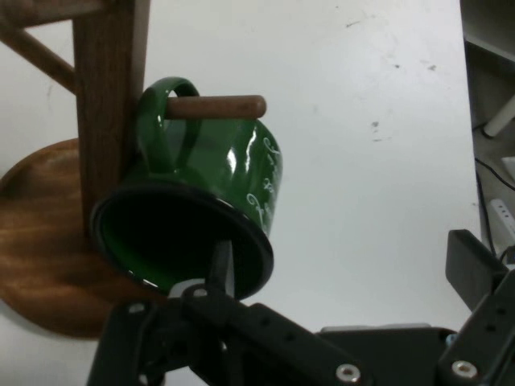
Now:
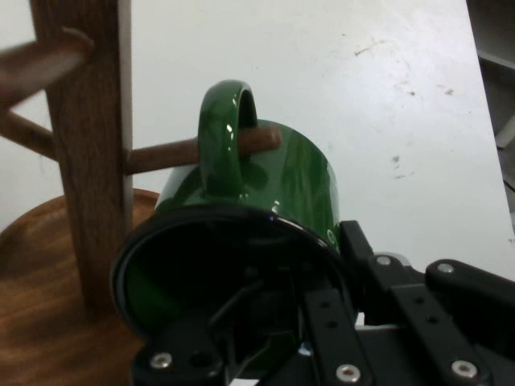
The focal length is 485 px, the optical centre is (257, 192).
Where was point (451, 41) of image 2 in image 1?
[439, 21]
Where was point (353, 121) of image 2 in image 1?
[339, 87]
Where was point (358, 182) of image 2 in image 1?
[338, 142]
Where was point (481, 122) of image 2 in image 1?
[459, 98]
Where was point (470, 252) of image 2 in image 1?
[434, 210]
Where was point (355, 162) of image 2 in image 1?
[336, 124]
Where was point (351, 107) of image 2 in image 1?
[338, 74]
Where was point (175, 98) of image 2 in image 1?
[173, 53]
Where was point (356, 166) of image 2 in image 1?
[337, 128]
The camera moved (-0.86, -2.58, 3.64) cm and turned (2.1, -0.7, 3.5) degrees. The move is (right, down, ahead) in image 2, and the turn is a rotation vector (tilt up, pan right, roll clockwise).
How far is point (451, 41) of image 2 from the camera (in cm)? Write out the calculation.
Match in image 1: (439, 21)
Lens distortion: small
With the camera's turn undone = (439, 21) rotated by (-2.1, 0.7, -3.5) degrees = (433, 29)
Disparity in x = 433 − 451 = -18 px
Pixels from centre = 433 − 257 = 176 px
Depth = (focal length × move right − pixels from centre × move ahead) ÷ disparity = (485 × (-0.86) − 176 × 3.64) ÷ (-18) = (-417.1 − 640.64) ÷ (-18) = -1057.74 ÷ (-18) = 58.8 cm
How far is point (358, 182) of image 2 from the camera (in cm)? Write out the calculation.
Match in image 1: (338, 142)
Lens distortion: small
With the camera's turn undone = (338, 142) rotated by (-2.1, 0.7, -3.5) degrees = (341, 155)
Disparity in y = 155 − 182 = -27 px
Pixels from centre = 155 − 192 = -37 px
Depth = (focal length × move down − pixels from centre × move ahead) ÷ disparity = (485 × (-2.58) − (-37) × 3.64) ÷ (-27) = (-1251.3 − (-134.68)) ÷ (-27) = -1116.62 ÷ (-27) = 41.4 cm
